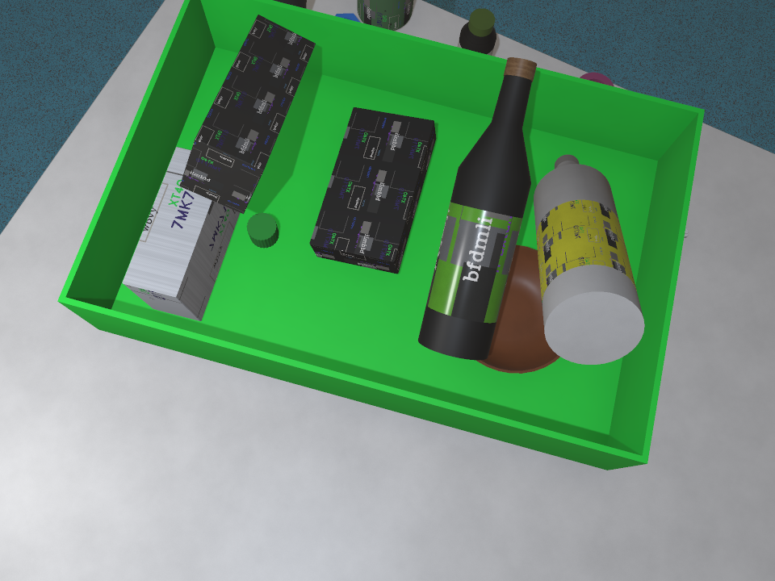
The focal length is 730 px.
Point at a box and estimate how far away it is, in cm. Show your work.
Location: (374, 190)
Opposite edges: (352, 264), (394, 114)
Size in the image = √((394 - 352)² + (264 - 114)²) = 156 px
Physical size ≈ 19.0 cm
Depth = focal length · physical size / size in the image = 730 · 19.0 / 156 = 88.9 cm
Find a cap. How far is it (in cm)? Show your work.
Location: (262, 230)
Opposite edges: (258, 214), (267, 246)
Size in the image = √((267 - 258)² + (246 - 214)²) = 33 px
Physical size ≈ 4.0 cm
Depth = focal length · physical size / size in the image = 730 · 4.0 / 33 = 88.5 cm
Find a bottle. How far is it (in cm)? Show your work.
Location: (584, 267)
Opposite edges: (539, 270), (625, 248)
Size in the image = √((625 - 539)² + (270 - 248)²) = 89 px
Physical size ≈ 8.4 cm
Depth = focal length · physical size / size in the image = 730 · 8.4 / 89 = 68.9 cm
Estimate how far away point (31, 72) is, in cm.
192.3
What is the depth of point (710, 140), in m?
0.943
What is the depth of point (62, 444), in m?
0.807
